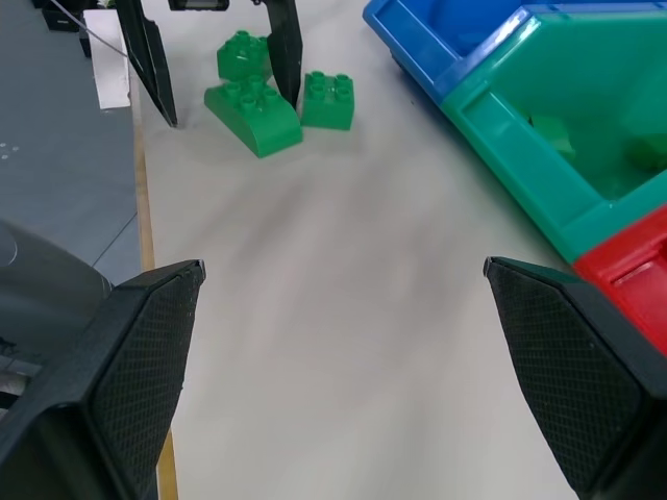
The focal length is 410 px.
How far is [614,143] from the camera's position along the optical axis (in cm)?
29.1

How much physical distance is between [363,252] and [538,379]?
0.132 meters

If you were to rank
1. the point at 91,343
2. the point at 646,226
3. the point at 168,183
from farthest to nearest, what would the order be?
the point at 168,183, the point at 646,226, the point at 91,343

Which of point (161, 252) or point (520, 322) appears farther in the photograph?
point (161, 252)

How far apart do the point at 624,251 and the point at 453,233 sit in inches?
2.99

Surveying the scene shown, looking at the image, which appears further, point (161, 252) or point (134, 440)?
point (161, 252)

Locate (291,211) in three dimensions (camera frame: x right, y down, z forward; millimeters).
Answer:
(-19, -19, 219)

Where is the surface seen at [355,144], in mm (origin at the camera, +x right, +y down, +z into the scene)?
(18, -66, 260)

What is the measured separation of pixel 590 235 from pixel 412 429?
0.120 m

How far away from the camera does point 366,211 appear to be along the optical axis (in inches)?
8.86

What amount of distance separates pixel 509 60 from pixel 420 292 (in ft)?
0.459

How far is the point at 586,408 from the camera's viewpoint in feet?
0.217

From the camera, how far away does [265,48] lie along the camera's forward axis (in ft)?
0.882

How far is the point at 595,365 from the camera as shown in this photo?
0.211 ft

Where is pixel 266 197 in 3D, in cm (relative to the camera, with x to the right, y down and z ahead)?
(-3.3, -2.8, 22.3)

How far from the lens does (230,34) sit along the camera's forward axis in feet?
1.054

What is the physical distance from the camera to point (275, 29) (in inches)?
9.67

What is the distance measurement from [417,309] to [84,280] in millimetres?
332

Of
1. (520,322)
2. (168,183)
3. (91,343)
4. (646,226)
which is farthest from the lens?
(168,183)

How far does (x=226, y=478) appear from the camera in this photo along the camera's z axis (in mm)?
138

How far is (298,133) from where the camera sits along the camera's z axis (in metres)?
0.248

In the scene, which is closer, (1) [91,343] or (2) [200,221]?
(1) [91,343]
